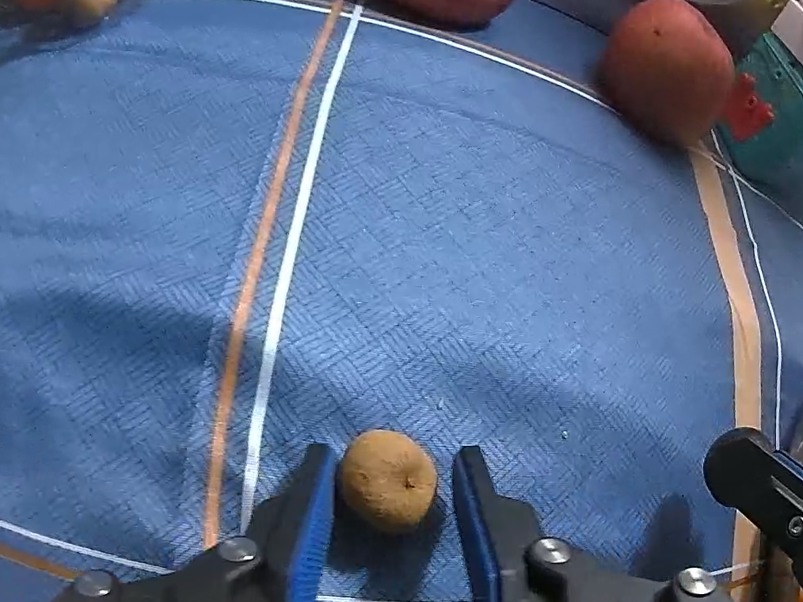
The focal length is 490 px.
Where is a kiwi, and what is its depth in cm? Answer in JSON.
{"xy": [387, 491], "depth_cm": 11.2}
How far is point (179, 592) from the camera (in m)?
0.064
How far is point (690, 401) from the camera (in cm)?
16.6
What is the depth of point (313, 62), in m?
0.171
